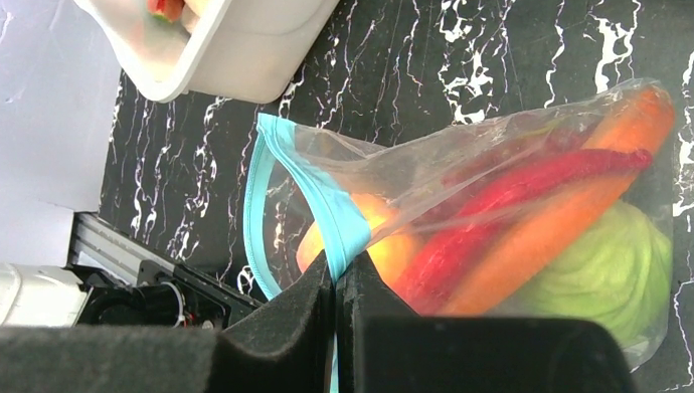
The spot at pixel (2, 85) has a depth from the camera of 0.65 metres.
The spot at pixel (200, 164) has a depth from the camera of 0.59 metres.
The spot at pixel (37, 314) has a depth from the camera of 0.44 metres.
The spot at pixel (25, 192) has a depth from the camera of 0.71 metres.
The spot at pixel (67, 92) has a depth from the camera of 0.72 metres.
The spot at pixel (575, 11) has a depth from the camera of 0.33 metres.
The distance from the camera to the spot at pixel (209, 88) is 0.43 metres.
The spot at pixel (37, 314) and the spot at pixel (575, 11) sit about 0.57 metres from each other.
